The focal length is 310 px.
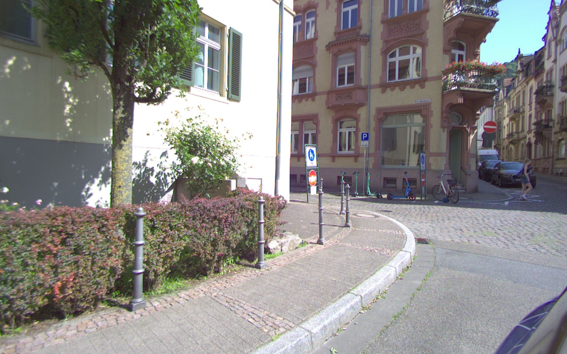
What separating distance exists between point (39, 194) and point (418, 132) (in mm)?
21966

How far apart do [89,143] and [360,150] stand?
14.8 meters

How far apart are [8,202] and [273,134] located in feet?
22.5

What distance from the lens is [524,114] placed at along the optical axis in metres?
44.6

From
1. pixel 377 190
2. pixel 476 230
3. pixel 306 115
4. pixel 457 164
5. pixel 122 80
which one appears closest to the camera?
pixel 122 80

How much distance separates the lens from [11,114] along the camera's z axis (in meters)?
4.64

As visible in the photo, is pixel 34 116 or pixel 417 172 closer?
pixel 34 116

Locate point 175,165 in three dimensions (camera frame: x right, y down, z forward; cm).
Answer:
(-178, -19, 511)

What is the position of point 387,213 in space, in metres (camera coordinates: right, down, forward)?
(3.28, 1.09, 9.96)

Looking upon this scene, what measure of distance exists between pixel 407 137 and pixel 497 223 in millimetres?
14965

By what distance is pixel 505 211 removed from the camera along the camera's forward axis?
10.3 metres

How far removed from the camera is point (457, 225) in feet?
26.5

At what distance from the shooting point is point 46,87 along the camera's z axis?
4.98 metres

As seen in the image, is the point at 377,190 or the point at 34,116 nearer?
the point at 34,116

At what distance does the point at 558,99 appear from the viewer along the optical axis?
3221 cm

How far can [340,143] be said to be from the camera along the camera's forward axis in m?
22.5

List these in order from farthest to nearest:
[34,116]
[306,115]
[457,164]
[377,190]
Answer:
1. [306,115]
2. [457,164]
3. [377,190]
4. [34,116]

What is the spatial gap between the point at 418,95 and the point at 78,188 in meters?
15.6

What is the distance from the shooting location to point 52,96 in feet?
16.6

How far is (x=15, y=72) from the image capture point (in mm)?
4643

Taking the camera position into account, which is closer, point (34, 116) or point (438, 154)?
point (34, 116)

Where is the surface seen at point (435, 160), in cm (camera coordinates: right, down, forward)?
(762, -81, 1579)

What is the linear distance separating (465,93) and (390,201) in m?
6.72
